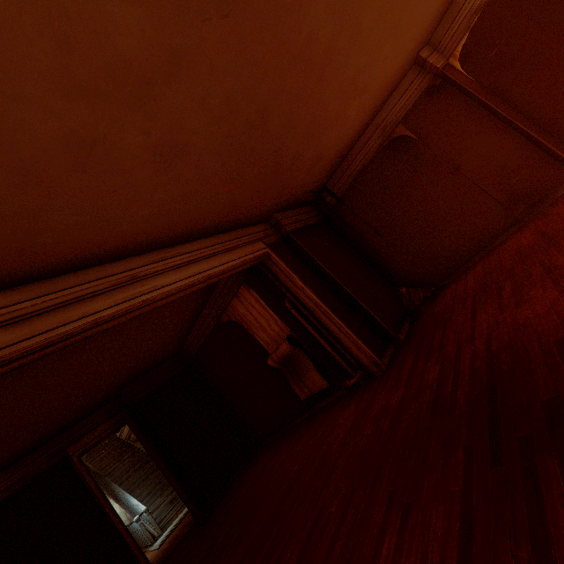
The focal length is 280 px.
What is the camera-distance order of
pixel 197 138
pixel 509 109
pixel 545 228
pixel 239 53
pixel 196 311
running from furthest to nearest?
pixel 196 311 > pixel 509 109 > pixel 545 228 > pixel 197 138 > pixel 239 53

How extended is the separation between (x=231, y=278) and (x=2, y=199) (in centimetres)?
461

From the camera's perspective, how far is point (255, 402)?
790 centimetres

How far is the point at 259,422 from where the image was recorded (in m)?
8.09

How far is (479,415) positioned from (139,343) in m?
6.25

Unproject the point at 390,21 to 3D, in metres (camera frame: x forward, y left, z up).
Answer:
(4.20, -1.62, 3.87)

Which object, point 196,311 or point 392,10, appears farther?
point 196,311

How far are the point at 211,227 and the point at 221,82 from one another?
7.65 feet

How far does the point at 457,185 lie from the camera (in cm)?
607

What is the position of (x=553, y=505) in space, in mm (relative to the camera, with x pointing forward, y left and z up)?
(1396, -1345, -1106)

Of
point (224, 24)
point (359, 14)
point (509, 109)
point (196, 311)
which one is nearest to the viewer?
point (224, 24)

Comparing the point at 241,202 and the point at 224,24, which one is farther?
the point at 241,202

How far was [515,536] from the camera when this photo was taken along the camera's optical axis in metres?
1.42

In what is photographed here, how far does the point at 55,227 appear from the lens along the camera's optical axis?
276cm

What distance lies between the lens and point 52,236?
280 centimetres

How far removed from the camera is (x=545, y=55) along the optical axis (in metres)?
4.71

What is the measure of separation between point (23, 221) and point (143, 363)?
5811 mm

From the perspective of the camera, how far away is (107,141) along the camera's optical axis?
250 cm

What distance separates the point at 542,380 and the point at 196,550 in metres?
6.37

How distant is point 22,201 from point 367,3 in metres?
4.49

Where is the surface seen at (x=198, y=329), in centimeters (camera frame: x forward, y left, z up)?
(812, 240, -136)

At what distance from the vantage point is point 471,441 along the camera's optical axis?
7.04 ft

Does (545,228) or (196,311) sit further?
(196,311)
